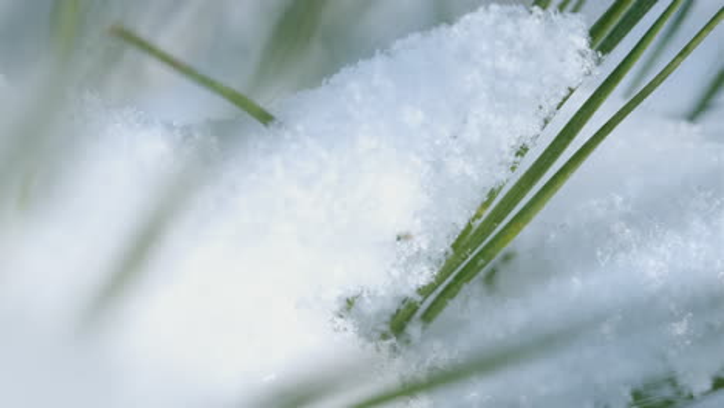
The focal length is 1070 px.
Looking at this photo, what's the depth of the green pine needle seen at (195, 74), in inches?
4.8in, roughly.
